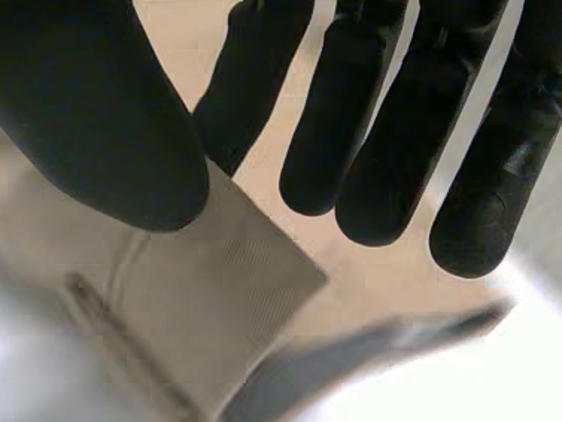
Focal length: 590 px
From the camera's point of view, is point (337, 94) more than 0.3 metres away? No.
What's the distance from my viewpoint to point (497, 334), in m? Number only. 0.422
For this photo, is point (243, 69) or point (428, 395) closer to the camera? point (243, 69)
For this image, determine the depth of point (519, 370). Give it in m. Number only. 0.397
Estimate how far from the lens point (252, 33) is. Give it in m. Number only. 0.152
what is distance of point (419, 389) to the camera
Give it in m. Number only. 0.306
